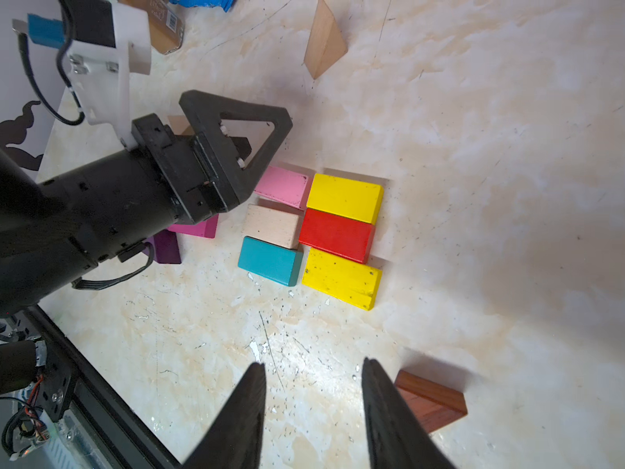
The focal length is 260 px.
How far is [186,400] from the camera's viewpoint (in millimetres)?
285

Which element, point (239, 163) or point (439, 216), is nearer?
point (239, 163)

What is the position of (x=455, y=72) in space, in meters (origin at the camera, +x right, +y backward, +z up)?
(0.117, -0.211, 0.124)

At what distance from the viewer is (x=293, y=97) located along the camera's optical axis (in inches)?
10.87

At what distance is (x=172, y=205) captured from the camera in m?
0.183

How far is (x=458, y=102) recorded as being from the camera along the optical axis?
0.683ft

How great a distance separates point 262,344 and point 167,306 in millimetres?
140

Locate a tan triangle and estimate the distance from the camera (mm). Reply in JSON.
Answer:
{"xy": [323, 41], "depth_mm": 237}

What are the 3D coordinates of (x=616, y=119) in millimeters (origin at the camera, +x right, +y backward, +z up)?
(197, -168, 69)

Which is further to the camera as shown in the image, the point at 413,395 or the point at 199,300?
the point at 199,300

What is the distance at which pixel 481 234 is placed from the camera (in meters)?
0.191

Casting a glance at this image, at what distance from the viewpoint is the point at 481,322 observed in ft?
0.609

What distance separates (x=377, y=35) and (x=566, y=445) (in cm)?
31.8

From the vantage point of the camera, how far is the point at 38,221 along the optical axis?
0.133 m

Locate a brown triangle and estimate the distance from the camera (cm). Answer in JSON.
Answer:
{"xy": [431, 399], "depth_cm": 16.7}

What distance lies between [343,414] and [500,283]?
0.151m

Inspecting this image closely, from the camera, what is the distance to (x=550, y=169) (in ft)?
0.587

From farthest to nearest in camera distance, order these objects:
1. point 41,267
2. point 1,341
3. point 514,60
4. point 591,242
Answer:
point 1,341 > point 514,60 > point 591,242 > point 41,267

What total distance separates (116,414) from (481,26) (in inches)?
21.17
